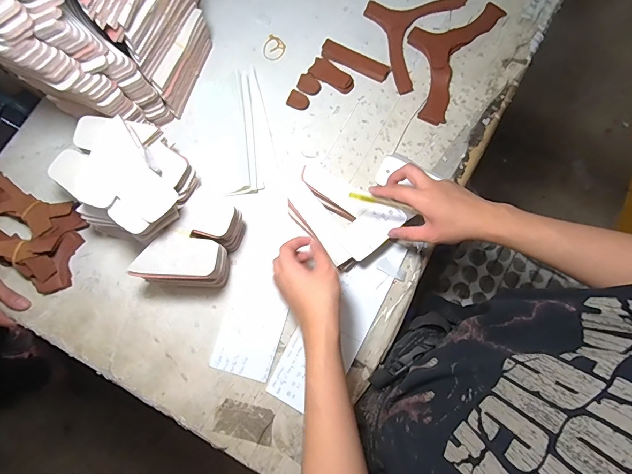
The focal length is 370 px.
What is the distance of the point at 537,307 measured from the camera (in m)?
0.34

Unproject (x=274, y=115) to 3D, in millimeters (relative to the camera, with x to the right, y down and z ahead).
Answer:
(-72, -210, 638)

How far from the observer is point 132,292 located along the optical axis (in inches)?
22.93

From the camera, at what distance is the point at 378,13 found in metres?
0.68

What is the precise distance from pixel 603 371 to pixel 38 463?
1.79m

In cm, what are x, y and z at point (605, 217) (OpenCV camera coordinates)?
(115.7, -7.8, 147.3)

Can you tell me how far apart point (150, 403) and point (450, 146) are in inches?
24.57

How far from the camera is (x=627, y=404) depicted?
0.22 metres

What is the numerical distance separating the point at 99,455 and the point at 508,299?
1612 mm

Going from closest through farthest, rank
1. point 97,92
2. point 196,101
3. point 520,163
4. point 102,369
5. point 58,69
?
1. point 58,69
2. point 97,92
3. point 102,369
4. point 196,101
5. point 520,163

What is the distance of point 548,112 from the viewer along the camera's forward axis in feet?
5.16

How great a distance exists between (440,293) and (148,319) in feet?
1.99

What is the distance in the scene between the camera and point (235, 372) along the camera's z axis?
0.56m

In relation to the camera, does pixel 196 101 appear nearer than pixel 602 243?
No

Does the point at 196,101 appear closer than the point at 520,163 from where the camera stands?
Yes

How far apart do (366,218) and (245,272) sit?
0.687ft

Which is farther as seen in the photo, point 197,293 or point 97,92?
point 197,293

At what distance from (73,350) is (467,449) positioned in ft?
1.85

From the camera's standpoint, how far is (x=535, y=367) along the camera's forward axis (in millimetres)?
281

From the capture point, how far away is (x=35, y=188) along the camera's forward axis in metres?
0.62

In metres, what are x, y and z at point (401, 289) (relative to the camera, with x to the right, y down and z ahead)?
(0.133, 0.082, 0.578)

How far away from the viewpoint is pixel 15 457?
1324 mm

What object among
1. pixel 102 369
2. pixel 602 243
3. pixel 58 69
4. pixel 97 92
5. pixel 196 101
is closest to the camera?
pixel 602 243
